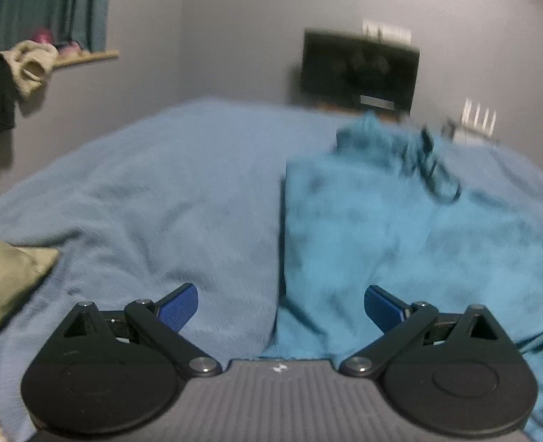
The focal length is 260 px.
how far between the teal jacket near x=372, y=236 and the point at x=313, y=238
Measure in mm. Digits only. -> 70
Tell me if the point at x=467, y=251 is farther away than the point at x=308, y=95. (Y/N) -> N
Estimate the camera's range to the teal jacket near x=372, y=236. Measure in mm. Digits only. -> 285
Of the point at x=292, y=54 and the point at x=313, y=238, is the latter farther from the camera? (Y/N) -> N
